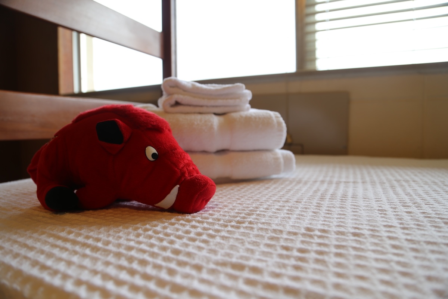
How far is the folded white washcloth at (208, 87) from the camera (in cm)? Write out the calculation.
Edge pixels: (162, 85), (244, 86)
Physical span ≈ 22.6 cm
Span in pixels = √((244 − 162)² + (86 − 85)²) = 82 px
Focal length ≈ 280 px
Depth = focal length × physical span / span in pixels = 280 × 22.6 / 82 = 77.2 cm
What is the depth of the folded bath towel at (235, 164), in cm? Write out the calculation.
Edge pixels: (194, 163), (295, 159)
Physical span ≈ 26.9 cm
Span in pixels = √((295 − 194)² + (163 − 159)²) = 101 px
Depth = focal length × physical span / span in pixels = 280 × 26.9 / 101 = 74.6 cm
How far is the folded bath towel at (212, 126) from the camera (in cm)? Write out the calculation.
Edge pixels: (140, 106), (279, 113)
Physical span ≈ 37.2 cm
Span in pixels = √((279 − 140)² + (113 − 106)²) = 139 px
Depth = focal length × physical span / span in pixels = 280 × 37.2 / 139 = 74.9 cm
